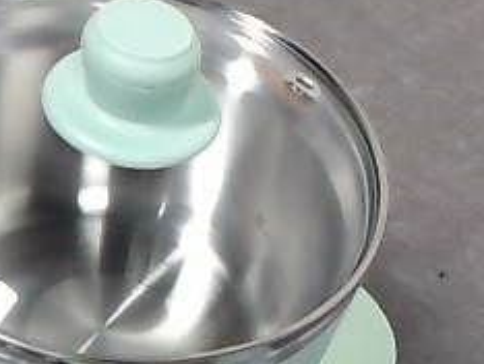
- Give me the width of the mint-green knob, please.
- Close to 44 mm.
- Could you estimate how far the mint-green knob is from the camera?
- The camera is 243 mm from the mint-green knob.
